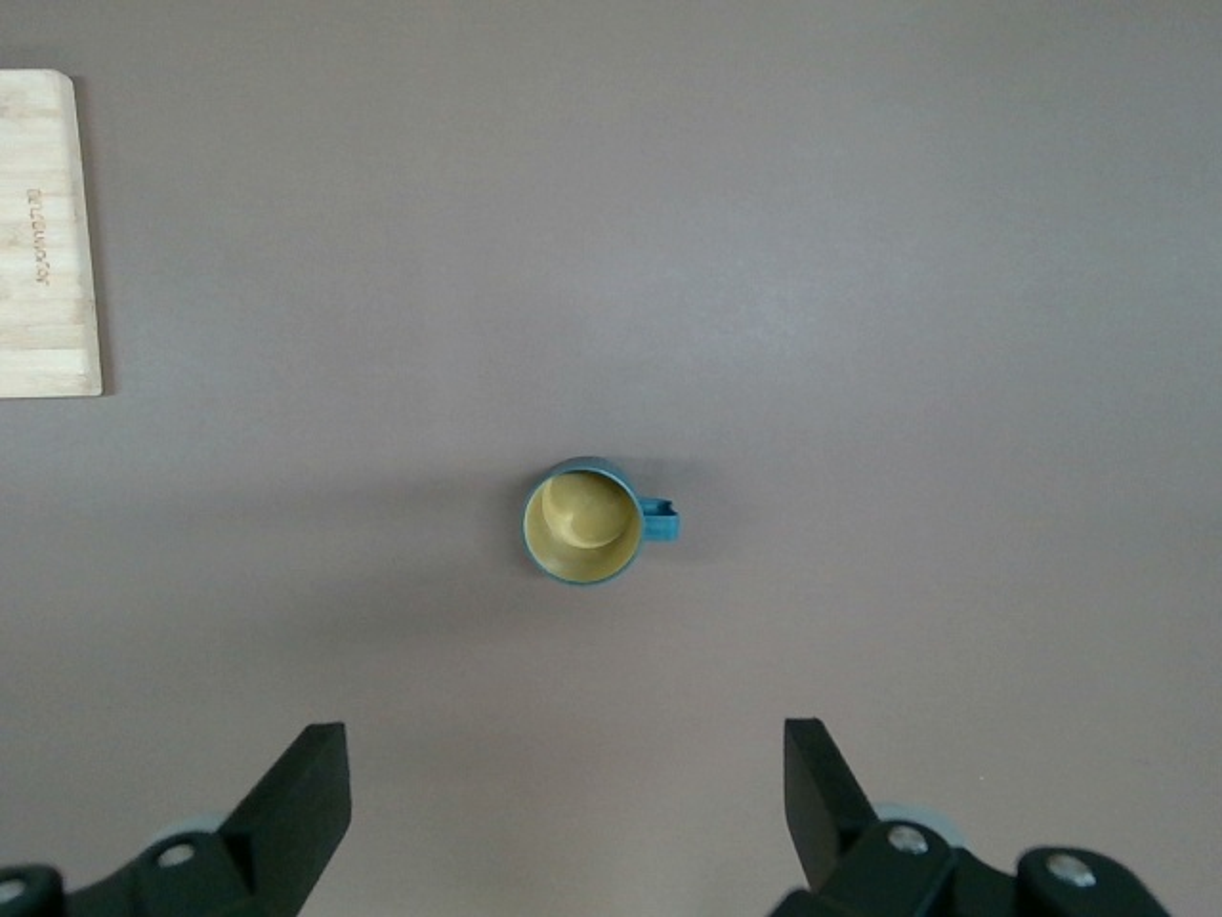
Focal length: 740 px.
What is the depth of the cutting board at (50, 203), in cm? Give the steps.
Actual size ≈ 23.8 cm
Edges: (50, 71), (50, 396)
Size in the image = 396 − 71 = 325 px
Distance = focal length × actual size ÷ size in the image = 740 × 23.8 ÷ 325 = 54.2 cm
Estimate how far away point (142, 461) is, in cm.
57.8
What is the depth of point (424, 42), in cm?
54.7
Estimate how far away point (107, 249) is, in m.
0.56
